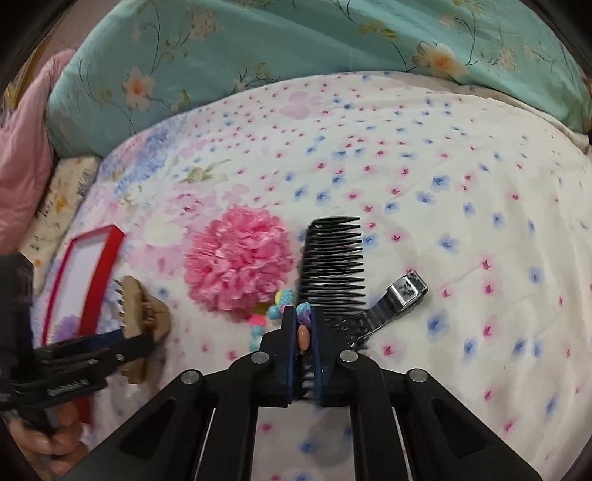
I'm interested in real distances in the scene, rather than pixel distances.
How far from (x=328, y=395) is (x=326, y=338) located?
0.030 metres

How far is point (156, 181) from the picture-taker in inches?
12.20

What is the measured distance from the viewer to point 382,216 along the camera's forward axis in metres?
0.171

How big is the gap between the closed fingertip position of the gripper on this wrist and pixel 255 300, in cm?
4.2

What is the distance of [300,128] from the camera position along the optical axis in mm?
282

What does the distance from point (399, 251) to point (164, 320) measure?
0.689 feet

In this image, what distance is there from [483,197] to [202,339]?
265mm

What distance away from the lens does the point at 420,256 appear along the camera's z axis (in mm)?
143

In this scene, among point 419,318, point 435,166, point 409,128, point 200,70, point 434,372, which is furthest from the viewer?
point 200,70

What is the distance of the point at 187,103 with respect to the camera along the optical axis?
0.333 metres

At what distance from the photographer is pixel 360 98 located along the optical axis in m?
0.271

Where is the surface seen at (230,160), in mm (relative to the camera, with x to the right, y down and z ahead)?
(-99, -133, 292)

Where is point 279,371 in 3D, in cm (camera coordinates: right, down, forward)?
(-0.8, 4.2, 7.5)

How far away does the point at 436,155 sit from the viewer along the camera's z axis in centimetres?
18.6

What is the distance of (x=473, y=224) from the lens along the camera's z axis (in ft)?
0.456

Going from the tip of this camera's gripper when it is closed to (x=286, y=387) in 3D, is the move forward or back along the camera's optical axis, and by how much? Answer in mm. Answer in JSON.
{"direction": "back", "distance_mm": 62}

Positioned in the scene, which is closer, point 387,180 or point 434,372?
point 434,372

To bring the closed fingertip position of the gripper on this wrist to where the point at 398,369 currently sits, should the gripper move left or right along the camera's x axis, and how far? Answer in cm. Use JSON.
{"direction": "right", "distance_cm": 5.5}

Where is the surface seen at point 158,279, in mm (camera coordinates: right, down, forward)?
(-152, 27, 208)

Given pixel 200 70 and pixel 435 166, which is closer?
pixel 435 166

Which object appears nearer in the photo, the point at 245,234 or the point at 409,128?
the point at 245,234

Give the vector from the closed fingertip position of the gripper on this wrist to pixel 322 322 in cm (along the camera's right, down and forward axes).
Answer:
(1.0, -0.4, -2.3)

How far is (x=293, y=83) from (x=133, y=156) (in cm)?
37.0

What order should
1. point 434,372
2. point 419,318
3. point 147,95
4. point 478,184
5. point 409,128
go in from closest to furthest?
point 434,372 → point 419,318 → point 478,184 → point 409,128 → point 147,95

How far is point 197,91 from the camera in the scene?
0.315 meters

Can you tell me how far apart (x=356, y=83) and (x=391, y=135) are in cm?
14.6
